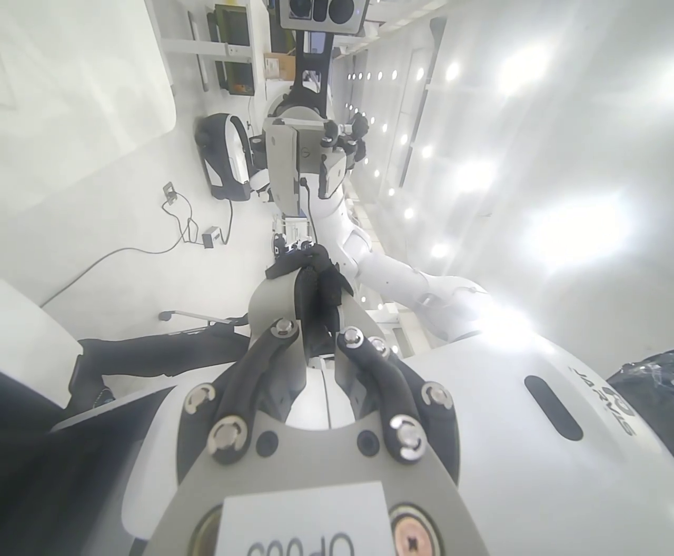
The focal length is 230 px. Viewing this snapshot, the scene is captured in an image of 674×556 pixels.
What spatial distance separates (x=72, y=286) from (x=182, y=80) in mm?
1684

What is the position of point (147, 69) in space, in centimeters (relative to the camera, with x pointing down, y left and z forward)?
(-30.9, 26.4, 35.1)

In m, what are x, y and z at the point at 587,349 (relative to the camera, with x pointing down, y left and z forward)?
(1.026, -3.669, 3.272)

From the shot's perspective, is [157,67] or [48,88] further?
[157,67]

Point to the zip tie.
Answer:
[287, 267]

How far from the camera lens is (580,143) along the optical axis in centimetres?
325.9

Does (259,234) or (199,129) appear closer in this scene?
(199,129)

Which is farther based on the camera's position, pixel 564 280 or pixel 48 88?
pixel 564 280

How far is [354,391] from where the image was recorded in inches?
3.53

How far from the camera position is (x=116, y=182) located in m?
1.135

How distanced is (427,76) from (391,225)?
3.223 meters

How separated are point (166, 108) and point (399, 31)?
727.9 cm

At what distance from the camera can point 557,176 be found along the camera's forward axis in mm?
3517

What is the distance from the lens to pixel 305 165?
8.61 inches

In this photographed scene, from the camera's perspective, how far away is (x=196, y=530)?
0.153ft

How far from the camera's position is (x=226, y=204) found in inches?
101.28

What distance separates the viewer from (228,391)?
0.240ft

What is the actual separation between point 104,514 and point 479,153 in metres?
5.643
